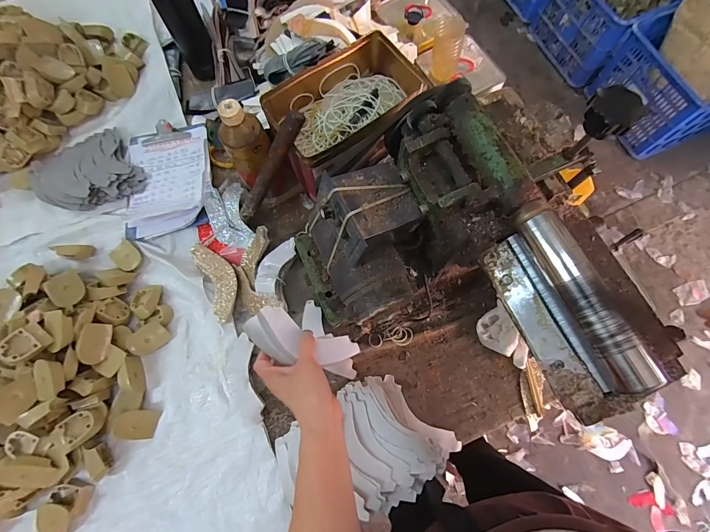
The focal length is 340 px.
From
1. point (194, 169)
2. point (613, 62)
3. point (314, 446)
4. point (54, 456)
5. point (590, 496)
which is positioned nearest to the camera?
point (314, 446)

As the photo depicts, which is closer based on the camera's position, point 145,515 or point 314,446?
point 314,446

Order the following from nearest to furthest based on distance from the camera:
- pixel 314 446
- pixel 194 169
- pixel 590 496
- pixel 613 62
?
1. pixel 314 446
2. pixel 194 169
3. pixel 590 496
4. pixel 613 62

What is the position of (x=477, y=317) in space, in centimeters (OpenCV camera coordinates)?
(19.3, 8.1, 53.7)

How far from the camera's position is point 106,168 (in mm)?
615

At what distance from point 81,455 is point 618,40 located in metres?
1.917

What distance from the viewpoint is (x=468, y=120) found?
1.124ft

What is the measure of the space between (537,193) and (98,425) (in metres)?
0.626

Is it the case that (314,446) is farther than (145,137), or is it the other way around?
(145,137)

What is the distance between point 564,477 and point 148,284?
4.323 ft

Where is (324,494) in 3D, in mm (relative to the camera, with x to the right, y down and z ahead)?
(-28, 209, 310)

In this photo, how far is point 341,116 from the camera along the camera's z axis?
530mm

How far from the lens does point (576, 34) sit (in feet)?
4.566

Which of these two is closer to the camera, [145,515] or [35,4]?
[145,515]

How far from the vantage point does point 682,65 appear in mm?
1232

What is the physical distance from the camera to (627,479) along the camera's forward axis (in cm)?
109.5

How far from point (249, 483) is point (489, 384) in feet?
1.235

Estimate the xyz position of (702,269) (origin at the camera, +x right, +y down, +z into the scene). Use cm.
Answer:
(130.8, 1.2, 128.1)

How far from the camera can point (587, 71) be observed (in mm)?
1420

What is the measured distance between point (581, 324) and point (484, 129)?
0.203m

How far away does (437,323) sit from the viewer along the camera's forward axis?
541 millimetres

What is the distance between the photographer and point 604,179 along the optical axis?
1395mm
